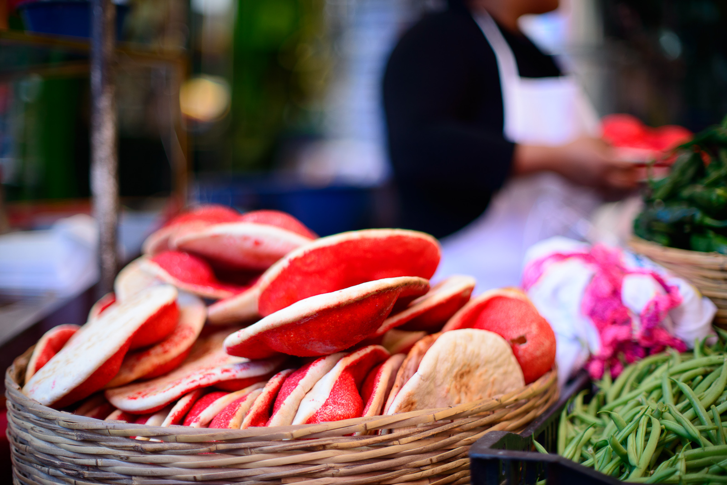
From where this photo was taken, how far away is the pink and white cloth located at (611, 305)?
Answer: Its depth is about 60.9 cm.
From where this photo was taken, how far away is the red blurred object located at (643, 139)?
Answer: Its depth is about 112.4 cm.
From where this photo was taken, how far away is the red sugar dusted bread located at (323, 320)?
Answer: Its depth is about 47.3 cm.
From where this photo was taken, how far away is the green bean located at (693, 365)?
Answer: Its depth is about 54.9 cm.
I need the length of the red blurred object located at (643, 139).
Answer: Best guess, 14.8 cm.
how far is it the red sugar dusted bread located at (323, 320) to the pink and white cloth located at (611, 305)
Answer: Roughly 29.6 cm in a straight line.
